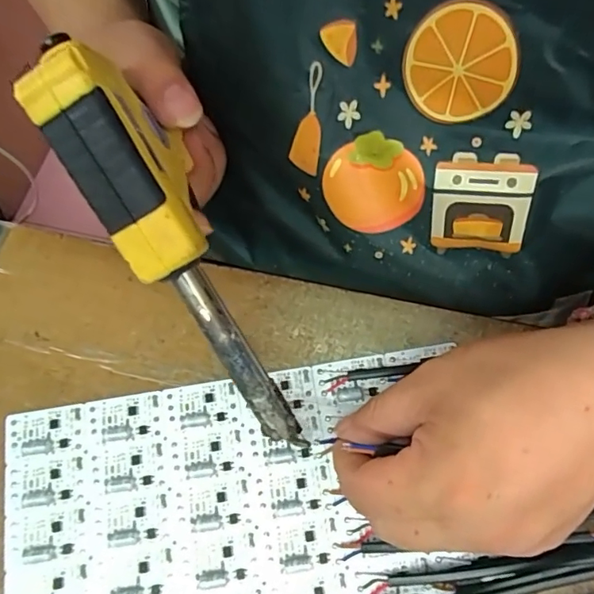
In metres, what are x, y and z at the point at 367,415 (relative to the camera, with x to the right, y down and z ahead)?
(0.033, 0.056, 0.221)

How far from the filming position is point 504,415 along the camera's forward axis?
0.544 feet

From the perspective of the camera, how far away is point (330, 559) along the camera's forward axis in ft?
0.74

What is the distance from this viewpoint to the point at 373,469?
0.620 feet

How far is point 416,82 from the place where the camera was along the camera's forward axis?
0.23m

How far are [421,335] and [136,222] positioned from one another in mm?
160

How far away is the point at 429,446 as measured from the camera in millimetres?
176

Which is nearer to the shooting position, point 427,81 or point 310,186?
point 427,81

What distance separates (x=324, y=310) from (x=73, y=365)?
0.14 meters

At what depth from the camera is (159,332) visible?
27.6 centimetres

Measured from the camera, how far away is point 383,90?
233mm

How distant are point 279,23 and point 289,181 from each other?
0.07 m

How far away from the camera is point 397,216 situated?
10.06 inches

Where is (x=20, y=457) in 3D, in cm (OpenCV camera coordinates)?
(-14.0, 8.3, 24.8)

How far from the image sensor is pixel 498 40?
203 millimetres

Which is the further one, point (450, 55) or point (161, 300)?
point (161, 300)

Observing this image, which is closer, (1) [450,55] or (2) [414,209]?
(1) [450,55]

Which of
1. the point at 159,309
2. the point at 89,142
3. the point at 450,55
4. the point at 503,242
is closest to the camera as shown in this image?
the point at 89,142

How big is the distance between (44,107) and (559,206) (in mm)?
219

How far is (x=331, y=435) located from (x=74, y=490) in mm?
132

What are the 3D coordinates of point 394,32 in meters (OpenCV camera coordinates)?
(0.041, -0.106, 0.220)

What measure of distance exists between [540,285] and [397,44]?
0.471ft

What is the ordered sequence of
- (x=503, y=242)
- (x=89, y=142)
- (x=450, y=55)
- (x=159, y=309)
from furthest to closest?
(x=159, y=309)
(x=503, y=242)
(x=450, y=55)
(x=89, y=142)
